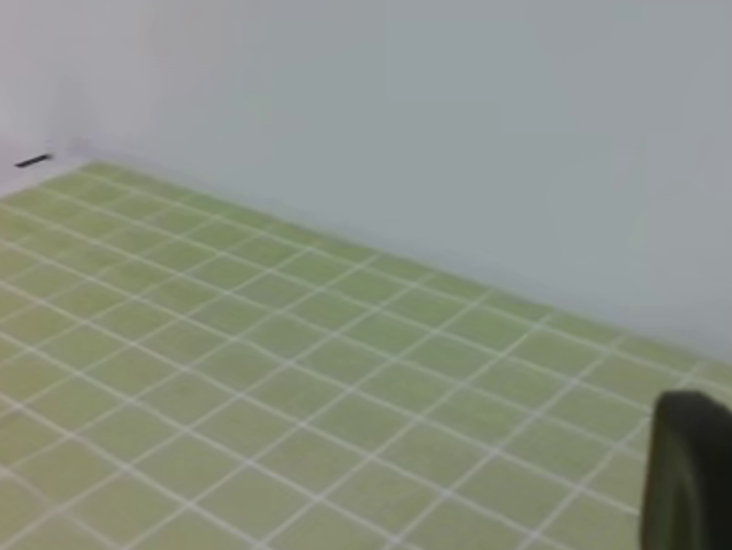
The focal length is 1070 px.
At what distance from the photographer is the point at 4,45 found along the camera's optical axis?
0.992 meters

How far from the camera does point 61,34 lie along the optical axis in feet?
3.033

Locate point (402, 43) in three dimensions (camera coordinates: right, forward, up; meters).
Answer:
(0.023, 0.671, 0.146)

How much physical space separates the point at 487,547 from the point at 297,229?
1.202 feet

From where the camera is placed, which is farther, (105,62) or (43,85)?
(43,85)

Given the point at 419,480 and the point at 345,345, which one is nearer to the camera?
the point at 419,480

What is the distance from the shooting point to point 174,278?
0.731 metres

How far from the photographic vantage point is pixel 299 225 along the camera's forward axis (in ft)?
2.633

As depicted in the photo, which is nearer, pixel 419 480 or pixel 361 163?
pixel 419 480

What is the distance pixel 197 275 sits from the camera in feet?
2.409

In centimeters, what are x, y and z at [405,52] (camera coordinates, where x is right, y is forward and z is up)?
(2.5, 67.3, 14.0)

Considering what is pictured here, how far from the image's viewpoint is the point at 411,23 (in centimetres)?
66.1

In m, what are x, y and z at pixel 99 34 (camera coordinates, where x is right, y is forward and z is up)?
(-0.219, 0.886, 0.199)

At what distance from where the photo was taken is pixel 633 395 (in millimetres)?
578

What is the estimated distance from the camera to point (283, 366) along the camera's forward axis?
620 millimetres

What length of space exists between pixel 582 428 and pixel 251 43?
1.236 ft

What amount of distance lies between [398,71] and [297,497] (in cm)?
29.5

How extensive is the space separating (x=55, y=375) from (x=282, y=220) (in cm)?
23.8

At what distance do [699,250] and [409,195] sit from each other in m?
0.204

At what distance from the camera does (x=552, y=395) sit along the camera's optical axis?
1.908 ft

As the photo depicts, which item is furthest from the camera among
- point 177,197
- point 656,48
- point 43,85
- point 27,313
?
point 43,85

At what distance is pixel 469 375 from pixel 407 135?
0.180 m

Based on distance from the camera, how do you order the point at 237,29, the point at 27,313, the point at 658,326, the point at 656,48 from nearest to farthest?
the point at 656,48
the point at 658,326
the point at 27,313
the point at 237,29
